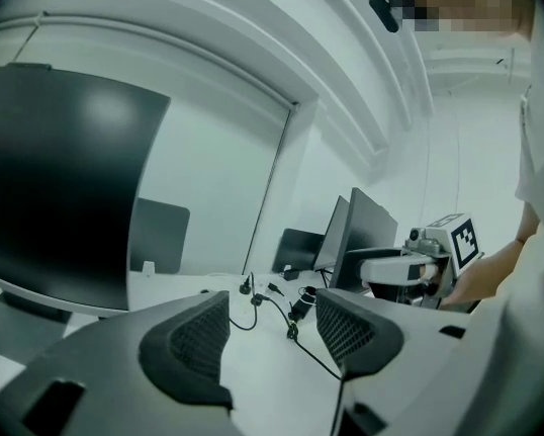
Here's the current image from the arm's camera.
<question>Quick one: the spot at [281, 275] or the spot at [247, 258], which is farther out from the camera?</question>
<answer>the spot at [247, 258]</answer>
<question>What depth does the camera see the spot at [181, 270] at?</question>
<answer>731 millimetres</answer>
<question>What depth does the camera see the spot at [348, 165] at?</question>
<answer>1106 millimetres</answer>
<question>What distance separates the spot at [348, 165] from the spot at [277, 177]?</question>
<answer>638 millimetres</answer>
